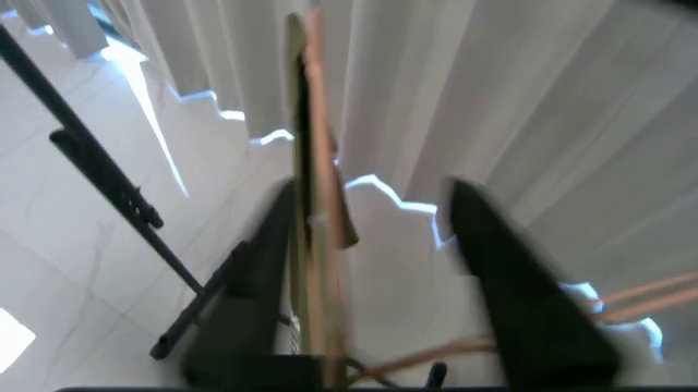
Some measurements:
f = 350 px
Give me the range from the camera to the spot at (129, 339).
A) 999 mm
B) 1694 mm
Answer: A
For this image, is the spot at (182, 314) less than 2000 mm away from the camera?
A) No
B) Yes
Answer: B
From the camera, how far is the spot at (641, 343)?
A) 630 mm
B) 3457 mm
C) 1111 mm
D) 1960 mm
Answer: C
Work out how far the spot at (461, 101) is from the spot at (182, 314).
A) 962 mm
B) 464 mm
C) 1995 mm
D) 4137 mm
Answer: A
